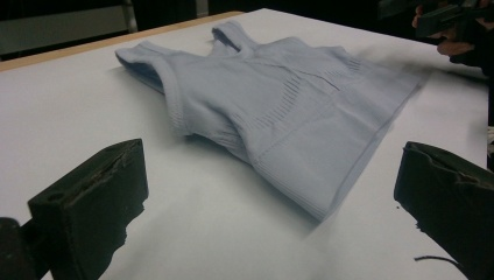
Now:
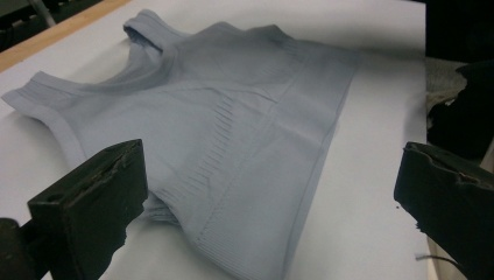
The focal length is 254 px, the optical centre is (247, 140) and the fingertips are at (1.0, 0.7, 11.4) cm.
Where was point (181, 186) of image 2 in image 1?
[250, 120]
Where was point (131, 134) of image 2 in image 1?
[213, 84]
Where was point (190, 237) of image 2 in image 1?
[253, 155]
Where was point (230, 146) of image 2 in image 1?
[294, 109]
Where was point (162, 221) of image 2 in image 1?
[226, 147]
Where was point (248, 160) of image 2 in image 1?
[309, 122]
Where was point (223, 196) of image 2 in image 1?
[285, 137]
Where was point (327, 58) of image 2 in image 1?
[389, 76]
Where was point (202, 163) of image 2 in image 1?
[268, 113]
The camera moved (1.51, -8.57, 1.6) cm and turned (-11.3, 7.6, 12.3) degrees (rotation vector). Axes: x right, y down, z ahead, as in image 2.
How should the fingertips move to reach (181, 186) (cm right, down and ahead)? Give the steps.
In image 1: (250, 120)
Lens distortion: small
With the camera's turn undone = (250, 120) rotated by (11.3, -7.6, -12.3) degrees = (206, 72)
Shift in y = 72 − 186 = -114 px
Pixels from centre = 72 − 140 = -68 px
Depth = (focal length × move down − pixels from centre × move ahead) ÷ shift = (254 × (-8.57) − (-68) × 1.6) ÷ (-114) = (-2176.78 − (-108.8)) ÷ (-114) = -2067.98 ÷ (-114) = 18.1 cm
Right of the camera = (x − centre x) × depth ÷ focal length = (181 − 247) × 18.1 ÷ 254 = -4.7 cm
Down from the camera = (y − centre y) × depth ÷ focal length = (186 − 140) × 18.1 ÷ 254 = 3.3 cm
From the fingertips = (right, down, depth) − fingertips = (-4.7, 3.3, 18.1) − (1.0, 0.7, 11.4) = (-5.7, 2.6, 6.7) cm
If I closed now, would that point be between the fingertips? no
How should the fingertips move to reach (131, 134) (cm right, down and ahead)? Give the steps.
In image 1: (213, 84)
Lens distortion: small
With the camera's turn undone = (213, 84) rotated by (11.3, -7.6, -12.3) degrees = (157, 39)
Shift in y = 39 − 134 = -95 px
Pixels from centre = 39 − 140 = -101 px
Depth = (focal length × move down − pixels from centre × move ahead) ÷ shift = (254 × (-8.57) − (-101) × 1.6) ÷ (-95) = (-2176.78 − (-161.6)) ÷ (-95) = -2015.18 ÷ (-95) = 21.2 cm
Right of the camera = (x − centre x) × depth ÷ focal length = (131 − 247) × 21.2 ÷ 254 = -9.7 cm
Down from the camera = (y − centre y) × depth ÷ focal length = (134 − 140) × 21.2 ÷ 254 = -0.5 cm
From the fingertips = (right, down, depth) − fingertips = (-9.7, -0.5, 21.2) − (1.0, 0.7, 11.4) = (-10.7, -1.2, 9.8) cm
If I closed now, would that point be between the fingertips? no
